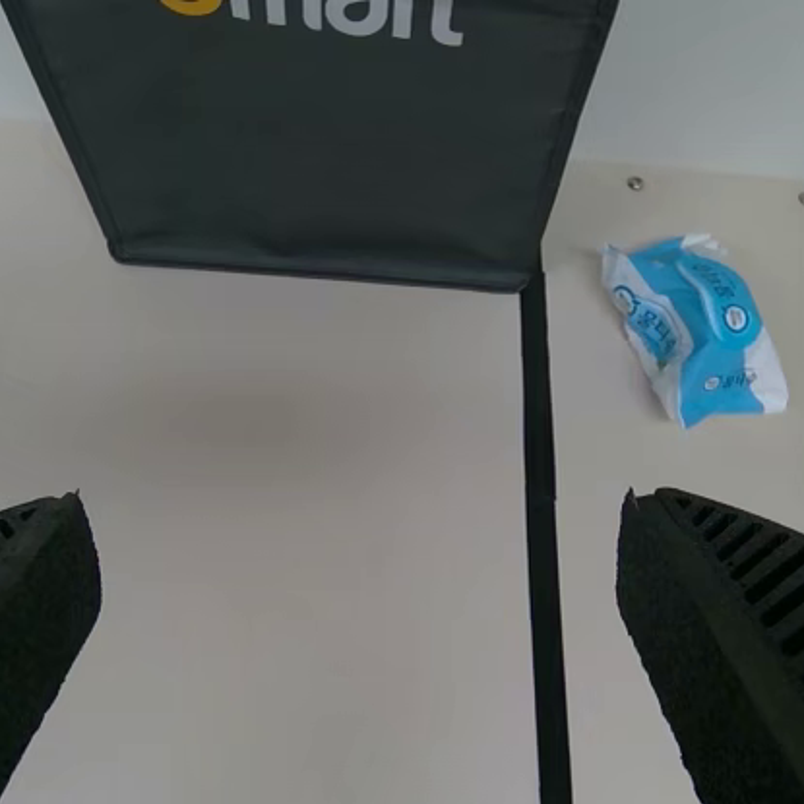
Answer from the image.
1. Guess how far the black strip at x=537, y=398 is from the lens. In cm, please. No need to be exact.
I'd say 51 cm.
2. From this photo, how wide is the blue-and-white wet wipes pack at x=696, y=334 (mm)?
81 mm or so.
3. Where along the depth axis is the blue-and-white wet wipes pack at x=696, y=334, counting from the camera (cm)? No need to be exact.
Around 47 cm.
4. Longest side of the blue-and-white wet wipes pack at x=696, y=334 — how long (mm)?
I make the blue-and-white wet wipes pack at x=696, y=334 about 128 mm.
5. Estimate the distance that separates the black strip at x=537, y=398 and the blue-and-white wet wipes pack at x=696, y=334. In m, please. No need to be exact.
0.11 m or so.
